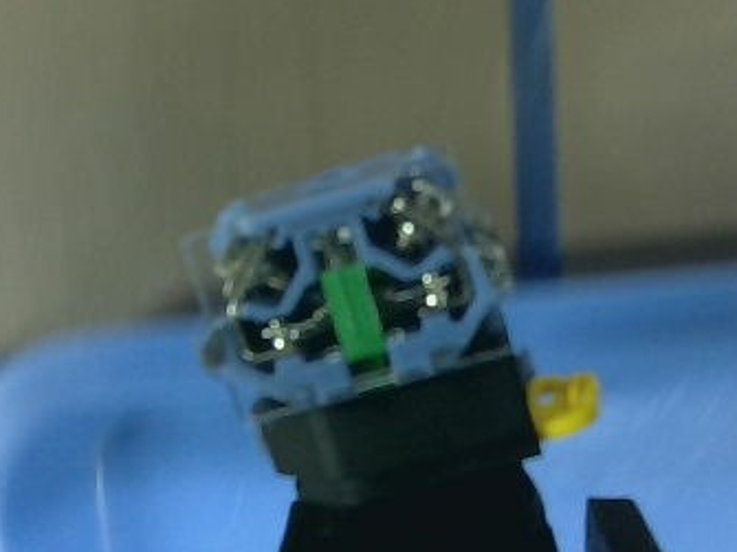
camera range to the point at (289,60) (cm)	25.1
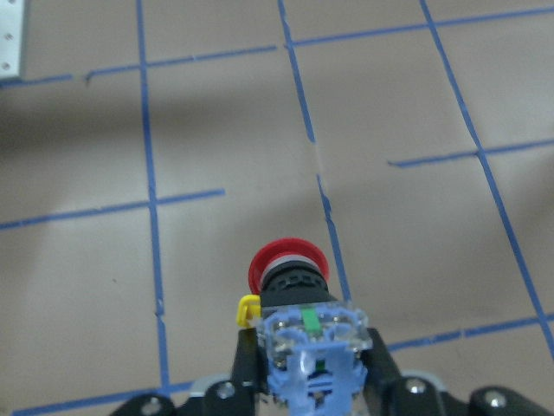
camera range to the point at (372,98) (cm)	61.6
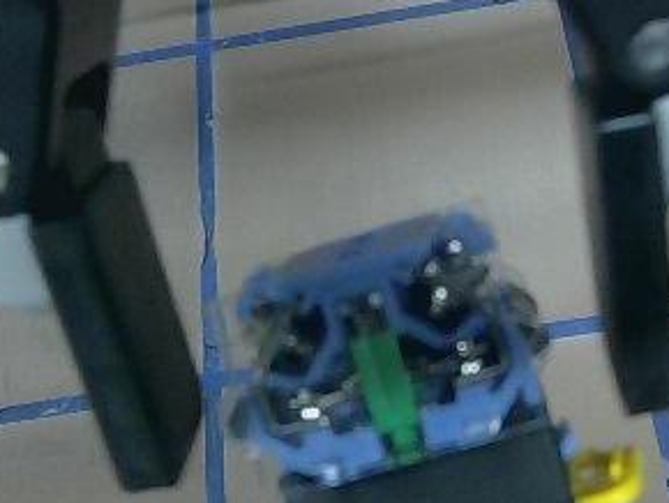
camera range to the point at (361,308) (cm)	11.4
